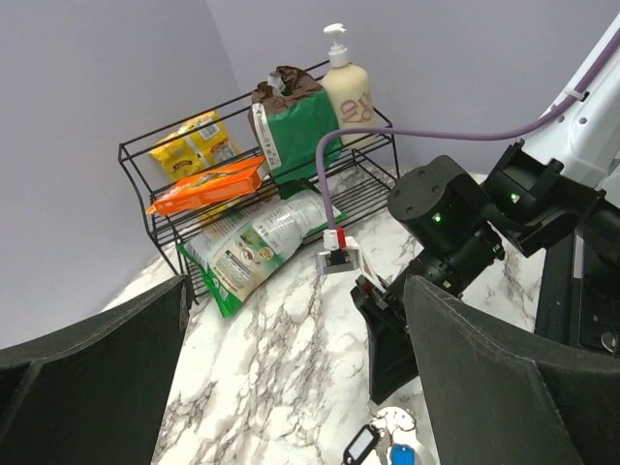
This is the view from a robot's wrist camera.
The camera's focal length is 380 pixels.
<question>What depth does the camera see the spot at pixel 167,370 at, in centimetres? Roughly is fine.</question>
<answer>12</answer>
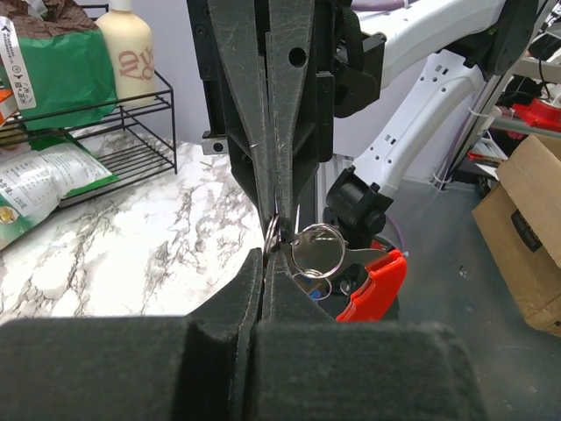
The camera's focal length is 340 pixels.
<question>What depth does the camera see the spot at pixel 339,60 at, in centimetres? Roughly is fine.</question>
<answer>26</answer>
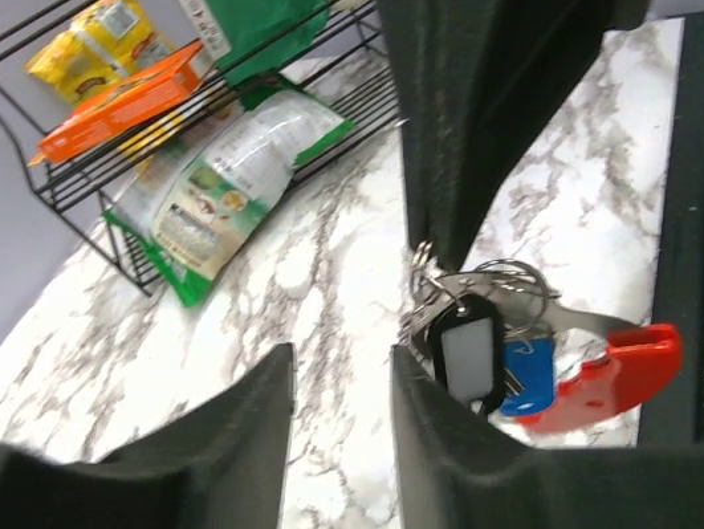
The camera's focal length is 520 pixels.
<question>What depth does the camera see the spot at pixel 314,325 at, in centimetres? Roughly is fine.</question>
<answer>49</answer>
